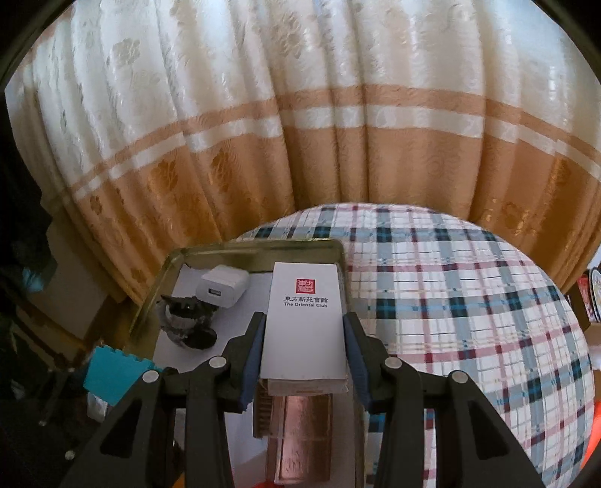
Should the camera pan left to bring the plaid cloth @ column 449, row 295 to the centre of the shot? no
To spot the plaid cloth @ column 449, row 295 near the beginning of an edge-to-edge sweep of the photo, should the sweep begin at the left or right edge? right
